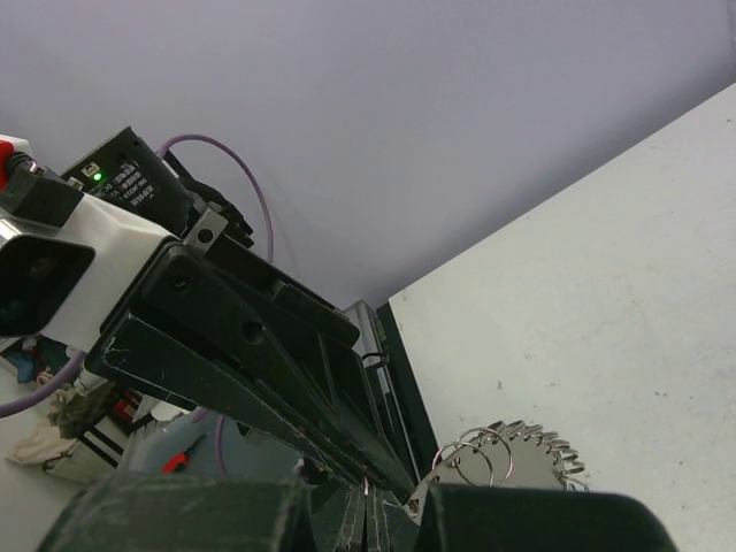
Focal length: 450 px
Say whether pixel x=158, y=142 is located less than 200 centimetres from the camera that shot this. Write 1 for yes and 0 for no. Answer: 1
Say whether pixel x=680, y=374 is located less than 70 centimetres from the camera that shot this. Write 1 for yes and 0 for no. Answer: 1
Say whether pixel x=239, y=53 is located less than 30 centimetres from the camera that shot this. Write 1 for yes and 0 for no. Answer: 0
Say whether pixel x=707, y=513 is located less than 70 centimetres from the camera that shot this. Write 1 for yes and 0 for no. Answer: 1
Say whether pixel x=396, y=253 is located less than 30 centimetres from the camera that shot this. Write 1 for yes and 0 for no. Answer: 0
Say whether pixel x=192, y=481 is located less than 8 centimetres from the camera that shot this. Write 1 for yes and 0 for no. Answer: 1
